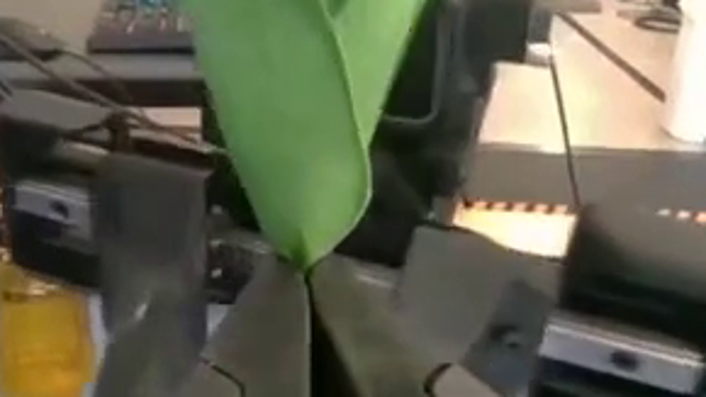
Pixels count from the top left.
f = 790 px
> Which one is closer to the lens, the spot at (178, 276) or the spot at (71, 325), in this image?
the spot at (178, 276)
> Estimate how far from the lens the spot at (380, 327) is. [cm]
around 8.4 centimeters
> camera to the spot at (147, 57) distance pls
[cm]
around 86.9 centimeters
> Taking the spot at (643, 269) as the reference, how far behind it is the spot at (169, 15) in depth? [cm]
around 76.5 centimeters
> What's the camera's distance to the spot at (181, 193)? [cm]
around 17.5 centimeters
